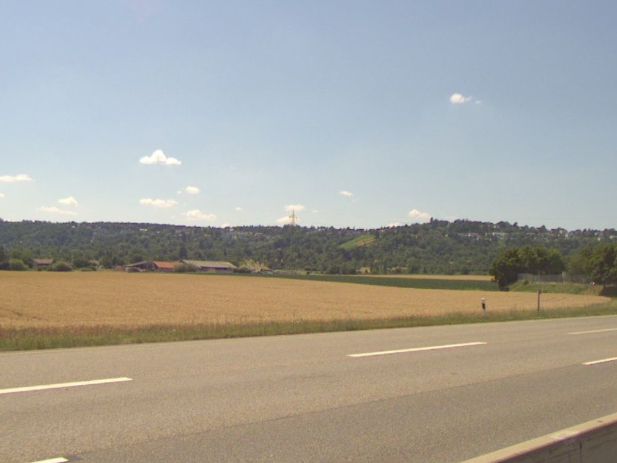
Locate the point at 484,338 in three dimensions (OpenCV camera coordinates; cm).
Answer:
(496, 299, 1973)

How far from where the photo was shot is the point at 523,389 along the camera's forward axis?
1005 cm

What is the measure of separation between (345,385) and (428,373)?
224 cm

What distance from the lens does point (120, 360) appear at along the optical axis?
12.3 meters

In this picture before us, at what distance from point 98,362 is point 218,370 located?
239cm

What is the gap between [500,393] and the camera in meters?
9.70

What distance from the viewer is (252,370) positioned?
11.4m

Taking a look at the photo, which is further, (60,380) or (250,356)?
(250,356)

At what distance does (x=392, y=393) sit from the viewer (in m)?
9.39

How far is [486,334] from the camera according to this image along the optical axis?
2102cm

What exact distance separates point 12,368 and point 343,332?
40.0 ft

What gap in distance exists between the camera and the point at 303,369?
11.8 meters

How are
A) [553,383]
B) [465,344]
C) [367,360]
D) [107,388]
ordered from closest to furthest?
[107,388] < [553,383] < [367,360] < [465,344]

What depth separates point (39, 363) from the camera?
11.4m

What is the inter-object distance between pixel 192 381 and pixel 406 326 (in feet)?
50.3

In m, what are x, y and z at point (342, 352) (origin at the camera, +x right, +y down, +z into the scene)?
(0.74, 2.63, 15.00)

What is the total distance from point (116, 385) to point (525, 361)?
27.9 feet

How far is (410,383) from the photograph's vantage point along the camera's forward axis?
34.1 ft

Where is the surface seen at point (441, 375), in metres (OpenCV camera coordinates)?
(2.22, 2.35, 11.45)

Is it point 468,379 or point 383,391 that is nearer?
point 383,391

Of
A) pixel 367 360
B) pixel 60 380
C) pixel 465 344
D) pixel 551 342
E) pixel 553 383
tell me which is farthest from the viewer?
pixel 551 342

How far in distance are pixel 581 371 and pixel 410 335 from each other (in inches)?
317

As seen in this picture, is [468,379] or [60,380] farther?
[468,379]
